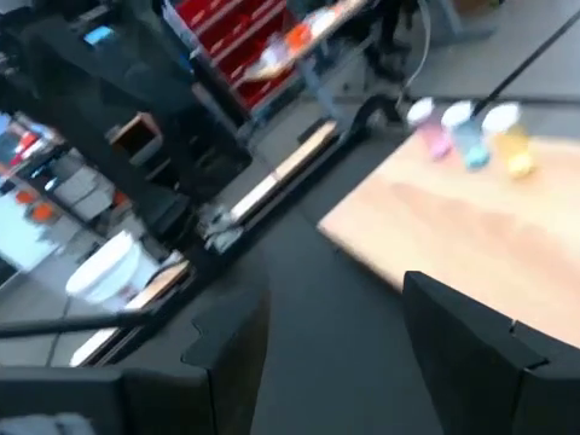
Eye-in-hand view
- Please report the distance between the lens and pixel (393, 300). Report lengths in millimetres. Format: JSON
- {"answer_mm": 396}
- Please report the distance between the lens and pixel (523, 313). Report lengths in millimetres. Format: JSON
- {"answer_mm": 261}
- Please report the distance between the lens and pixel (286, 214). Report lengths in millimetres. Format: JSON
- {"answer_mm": 682}
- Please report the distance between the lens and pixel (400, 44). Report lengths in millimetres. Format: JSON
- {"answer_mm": 3269}
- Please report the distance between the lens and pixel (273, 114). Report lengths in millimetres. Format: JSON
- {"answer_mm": 4353}
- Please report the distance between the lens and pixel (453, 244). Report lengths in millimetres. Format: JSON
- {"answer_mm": 342}
